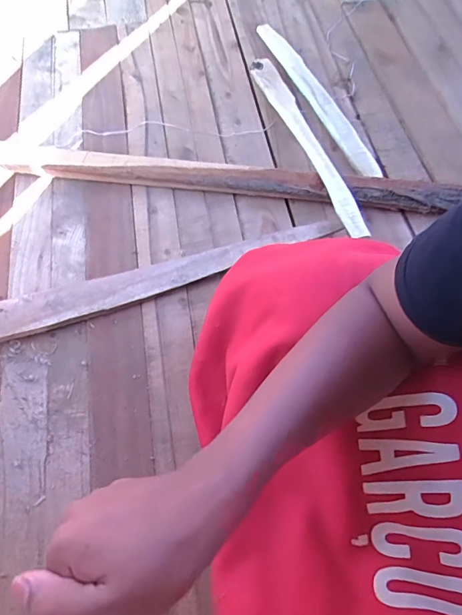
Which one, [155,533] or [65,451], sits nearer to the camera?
[155,533]

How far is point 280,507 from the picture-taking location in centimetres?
44.9

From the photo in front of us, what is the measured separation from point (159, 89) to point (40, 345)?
57.5 centimetres

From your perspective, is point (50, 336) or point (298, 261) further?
point (50, 336)

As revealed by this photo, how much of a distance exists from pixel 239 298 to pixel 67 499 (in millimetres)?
324

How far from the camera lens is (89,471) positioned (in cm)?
52.3

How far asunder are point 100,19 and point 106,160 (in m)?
0.478

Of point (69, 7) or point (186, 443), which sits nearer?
point (186, 443)

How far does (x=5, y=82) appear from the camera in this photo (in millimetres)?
859

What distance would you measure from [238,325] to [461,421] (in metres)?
0.262

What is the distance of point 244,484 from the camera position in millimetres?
261

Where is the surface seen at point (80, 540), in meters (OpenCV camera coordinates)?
(-0.085, 0.131, 0.233)

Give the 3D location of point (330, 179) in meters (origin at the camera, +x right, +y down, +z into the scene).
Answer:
(0.163, -0.210, 0.678)

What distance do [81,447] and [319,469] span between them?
11.90 inches

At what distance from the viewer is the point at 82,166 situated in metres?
0.708

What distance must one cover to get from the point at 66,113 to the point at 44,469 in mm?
662

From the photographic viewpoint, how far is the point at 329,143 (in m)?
0.768

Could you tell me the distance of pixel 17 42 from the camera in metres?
0.904

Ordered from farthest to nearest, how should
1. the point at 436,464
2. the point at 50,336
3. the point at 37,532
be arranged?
the point at 50,336, the point at 37,532, the point at 436,464

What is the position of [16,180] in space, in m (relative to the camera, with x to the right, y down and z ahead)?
(-0.378, -0.224, 0.732)

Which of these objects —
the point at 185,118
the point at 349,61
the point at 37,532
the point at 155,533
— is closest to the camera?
the point at 155,533

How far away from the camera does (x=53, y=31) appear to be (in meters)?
0.935

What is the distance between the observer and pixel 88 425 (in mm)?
549
